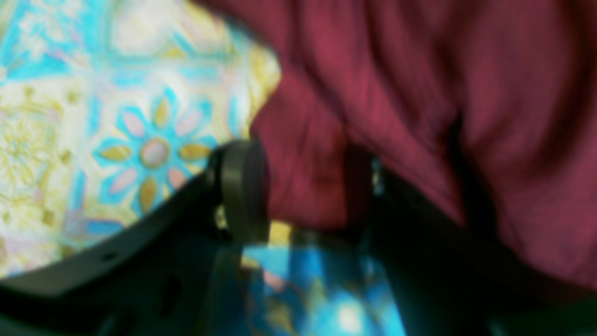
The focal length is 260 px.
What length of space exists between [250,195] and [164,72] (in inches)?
3.65

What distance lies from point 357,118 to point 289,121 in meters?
0.032

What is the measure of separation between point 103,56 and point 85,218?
0.088 metres

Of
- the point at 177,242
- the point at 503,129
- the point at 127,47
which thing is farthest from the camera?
the point at 127,47

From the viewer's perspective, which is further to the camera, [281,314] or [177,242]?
[281,314]

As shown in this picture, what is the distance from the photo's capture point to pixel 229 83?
13.2cm

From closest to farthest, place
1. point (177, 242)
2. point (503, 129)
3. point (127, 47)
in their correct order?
point (177, 242)
point (503, 129)
point (127, 47)

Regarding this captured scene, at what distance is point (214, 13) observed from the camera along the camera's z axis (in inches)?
5.36

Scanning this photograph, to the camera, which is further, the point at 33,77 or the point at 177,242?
the point at 33,77

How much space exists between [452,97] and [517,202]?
0.051 m

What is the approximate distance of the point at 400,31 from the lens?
0.386ft

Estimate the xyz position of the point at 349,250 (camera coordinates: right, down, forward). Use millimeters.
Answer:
(23, 37, 116)

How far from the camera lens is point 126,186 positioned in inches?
5.16

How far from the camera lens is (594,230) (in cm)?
10.0

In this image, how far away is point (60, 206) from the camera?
133mm

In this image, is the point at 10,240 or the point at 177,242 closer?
the point at 177,242

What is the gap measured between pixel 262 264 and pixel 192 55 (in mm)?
113

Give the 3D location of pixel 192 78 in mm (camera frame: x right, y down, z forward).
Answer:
(-56, -47, 134)

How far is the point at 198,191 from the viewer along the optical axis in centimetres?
8.0

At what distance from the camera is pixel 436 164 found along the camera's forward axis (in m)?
0.114

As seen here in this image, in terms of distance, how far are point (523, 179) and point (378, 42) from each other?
0.285 ft

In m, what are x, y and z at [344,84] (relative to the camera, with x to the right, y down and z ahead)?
(0.021, -0.040, 0.121)

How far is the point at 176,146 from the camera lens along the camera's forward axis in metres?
0.131
